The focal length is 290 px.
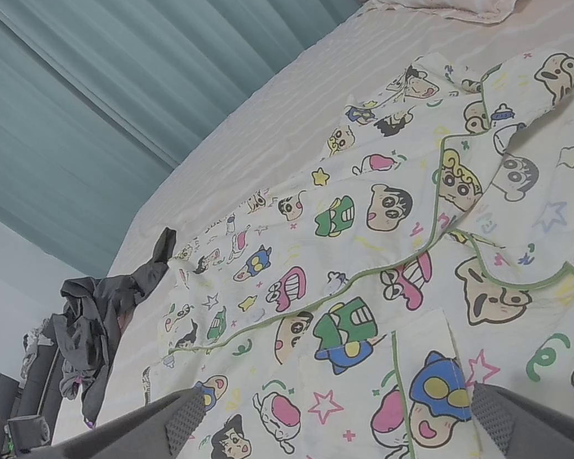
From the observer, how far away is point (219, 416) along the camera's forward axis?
0.24m

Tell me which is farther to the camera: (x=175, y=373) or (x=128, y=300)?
(x=128, y=300)

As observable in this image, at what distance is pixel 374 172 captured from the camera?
0.26 metres

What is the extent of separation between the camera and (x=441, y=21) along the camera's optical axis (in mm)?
401

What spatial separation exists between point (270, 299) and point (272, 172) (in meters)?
0.26

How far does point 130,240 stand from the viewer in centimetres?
121.1

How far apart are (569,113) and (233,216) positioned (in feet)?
1.41

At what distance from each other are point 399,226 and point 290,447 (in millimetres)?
184

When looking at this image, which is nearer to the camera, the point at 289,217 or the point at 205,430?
the point at 205,430

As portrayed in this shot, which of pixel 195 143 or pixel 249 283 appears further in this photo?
pixel 195 143

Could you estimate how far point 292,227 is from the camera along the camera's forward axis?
1.040 ft

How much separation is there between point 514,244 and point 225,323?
272 mm

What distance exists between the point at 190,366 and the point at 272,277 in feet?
0.47

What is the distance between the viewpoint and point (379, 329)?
17.8 centimetres

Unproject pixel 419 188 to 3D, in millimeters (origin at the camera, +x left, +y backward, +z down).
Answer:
(-107, -216, -35)

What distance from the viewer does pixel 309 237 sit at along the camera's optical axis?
28.6 cm

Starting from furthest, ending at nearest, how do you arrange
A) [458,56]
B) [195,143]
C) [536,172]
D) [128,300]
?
[195,143] → [128,300] → [458,56] → [536,172]

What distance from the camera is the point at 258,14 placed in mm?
1247

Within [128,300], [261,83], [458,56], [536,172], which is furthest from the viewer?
[261,83]

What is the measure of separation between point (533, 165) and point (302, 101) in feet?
1.76

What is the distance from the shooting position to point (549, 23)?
219 millimetres

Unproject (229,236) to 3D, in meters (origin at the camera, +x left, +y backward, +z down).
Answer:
(0.086, -0.429, 0.010)

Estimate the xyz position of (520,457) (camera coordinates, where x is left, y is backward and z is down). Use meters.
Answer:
(-0.063, -0.048, 0.063)
